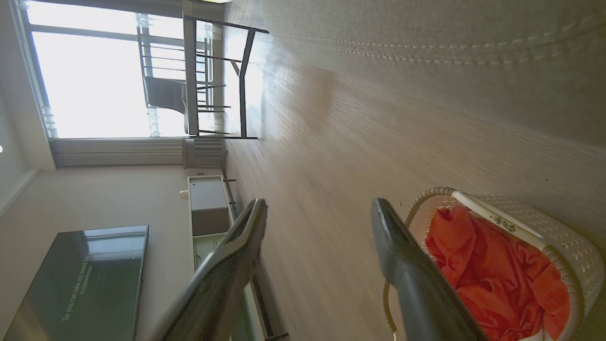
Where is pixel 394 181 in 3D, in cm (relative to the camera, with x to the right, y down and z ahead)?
(22.8, 2.8, 64.3)

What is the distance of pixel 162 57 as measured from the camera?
3240mm

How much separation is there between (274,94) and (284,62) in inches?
8.81

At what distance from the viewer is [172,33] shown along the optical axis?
316.2 centimetres

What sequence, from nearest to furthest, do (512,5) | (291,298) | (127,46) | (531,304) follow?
(512,5) < (531,304) < (291,298) < (127,46)

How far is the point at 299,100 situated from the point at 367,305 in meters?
0.838

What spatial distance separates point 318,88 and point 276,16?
2.085ft

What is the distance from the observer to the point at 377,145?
692 mm

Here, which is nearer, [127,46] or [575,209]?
[575,209]

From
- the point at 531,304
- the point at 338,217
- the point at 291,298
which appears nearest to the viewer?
the point at 531,304

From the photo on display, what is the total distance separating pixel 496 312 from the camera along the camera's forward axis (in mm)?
346

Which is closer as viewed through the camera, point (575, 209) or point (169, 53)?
point (575, 209)

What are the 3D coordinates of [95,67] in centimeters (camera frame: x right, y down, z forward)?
(-242.1, -120.4, 309.6)

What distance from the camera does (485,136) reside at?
42.6 centimetres

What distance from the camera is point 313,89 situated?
1.035m

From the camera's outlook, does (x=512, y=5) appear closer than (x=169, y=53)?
Yes

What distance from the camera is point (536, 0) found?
93mm

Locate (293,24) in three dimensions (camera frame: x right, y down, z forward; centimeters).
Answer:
(-1.1, -17.6, 31.1)

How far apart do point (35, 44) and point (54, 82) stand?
42.2 centimetres

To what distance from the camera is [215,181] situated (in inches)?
106.31

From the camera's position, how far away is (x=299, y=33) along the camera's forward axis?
1.009 ft

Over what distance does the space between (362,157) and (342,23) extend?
56.5 cm

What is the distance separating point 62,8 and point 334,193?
369.7 centimetres
